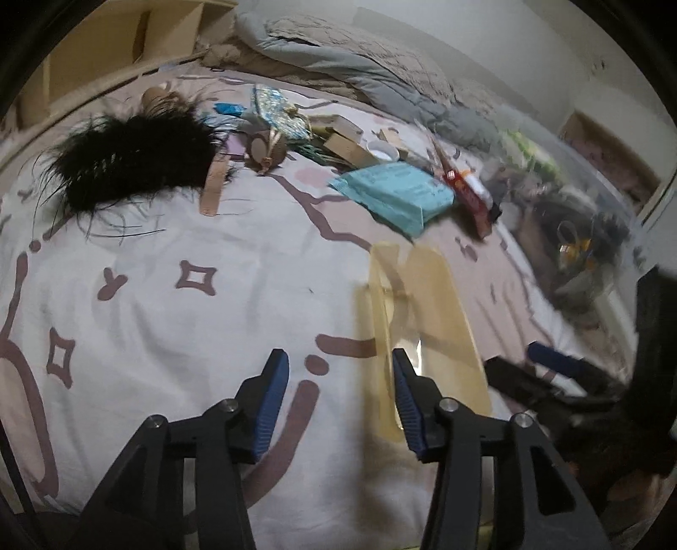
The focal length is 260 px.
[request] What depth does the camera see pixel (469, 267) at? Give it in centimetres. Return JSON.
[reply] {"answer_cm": 24.2}
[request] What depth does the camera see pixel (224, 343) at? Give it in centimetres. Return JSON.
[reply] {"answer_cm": 12.1}
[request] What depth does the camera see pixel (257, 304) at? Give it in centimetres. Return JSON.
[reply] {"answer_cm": 14.4}
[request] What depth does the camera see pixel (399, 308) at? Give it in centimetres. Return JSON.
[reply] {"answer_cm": 18.0}
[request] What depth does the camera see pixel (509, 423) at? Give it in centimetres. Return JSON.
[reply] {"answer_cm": 6.4}
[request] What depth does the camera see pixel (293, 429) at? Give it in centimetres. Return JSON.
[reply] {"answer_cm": 10.8}
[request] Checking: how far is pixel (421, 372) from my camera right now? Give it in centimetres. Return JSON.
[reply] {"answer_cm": 15.3}
